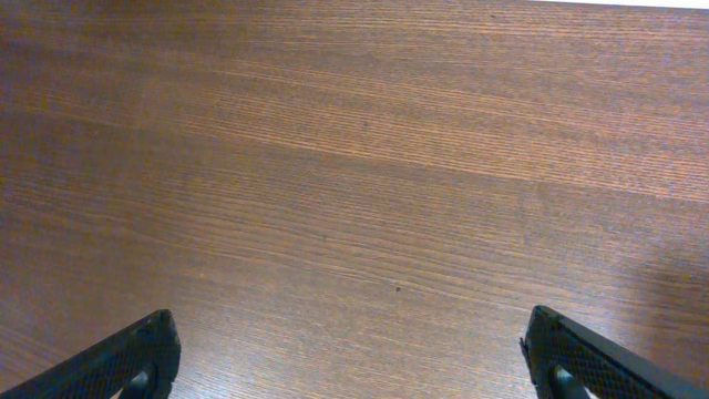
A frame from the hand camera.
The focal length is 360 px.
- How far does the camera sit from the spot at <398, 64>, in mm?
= 316
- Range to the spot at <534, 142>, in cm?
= 29.4
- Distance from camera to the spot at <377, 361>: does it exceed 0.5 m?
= Nope.
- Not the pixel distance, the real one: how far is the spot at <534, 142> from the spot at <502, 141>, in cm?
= 2.5
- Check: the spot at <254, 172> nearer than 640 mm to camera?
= Yep.
